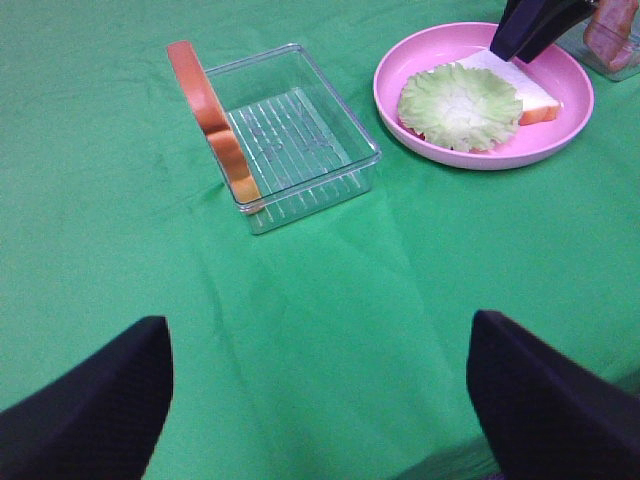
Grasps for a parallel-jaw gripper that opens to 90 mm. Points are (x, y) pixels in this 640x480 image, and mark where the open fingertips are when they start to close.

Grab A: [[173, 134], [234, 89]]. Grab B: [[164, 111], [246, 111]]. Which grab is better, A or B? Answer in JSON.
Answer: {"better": "A", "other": "off_balance"}

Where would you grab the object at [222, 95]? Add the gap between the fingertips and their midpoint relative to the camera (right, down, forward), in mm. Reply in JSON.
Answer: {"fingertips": [[152, 85], [220, 63]], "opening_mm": 59, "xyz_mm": [-110, -121, 417]}

